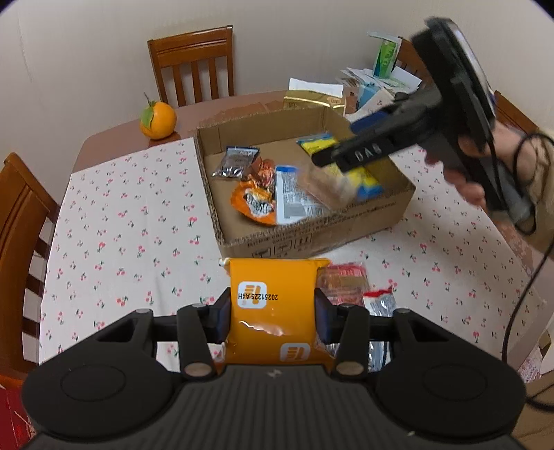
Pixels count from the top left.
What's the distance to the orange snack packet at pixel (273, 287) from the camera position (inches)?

5.3

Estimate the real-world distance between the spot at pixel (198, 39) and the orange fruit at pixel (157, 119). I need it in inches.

29.6

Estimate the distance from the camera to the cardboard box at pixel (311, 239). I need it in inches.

11.2

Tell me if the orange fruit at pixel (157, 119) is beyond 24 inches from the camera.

no

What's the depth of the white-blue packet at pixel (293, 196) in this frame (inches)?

13.6

